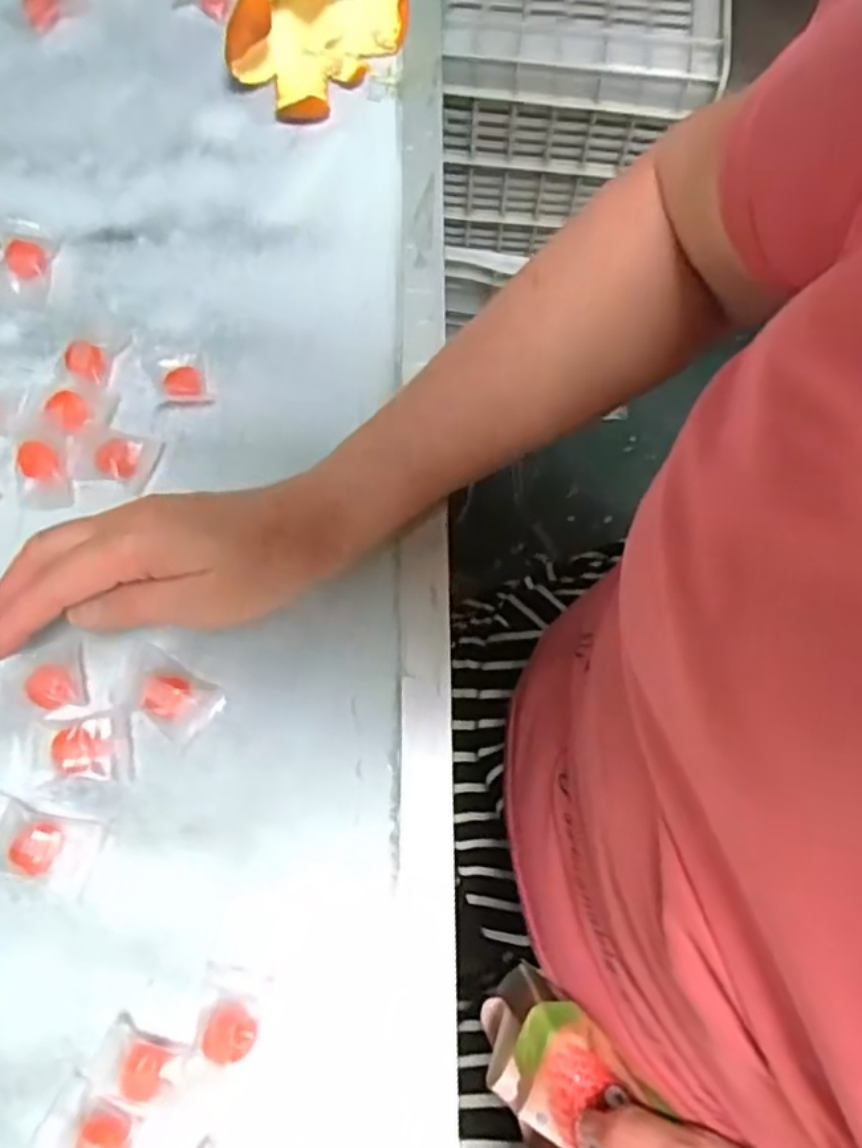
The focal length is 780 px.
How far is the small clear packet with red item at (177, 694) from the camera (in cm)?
37.0
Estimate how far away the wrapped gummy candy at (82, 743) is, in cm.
36.2
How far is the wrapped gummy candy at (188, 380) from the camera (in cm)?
41.9
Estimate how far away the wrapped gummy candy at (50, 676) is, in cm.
37.0
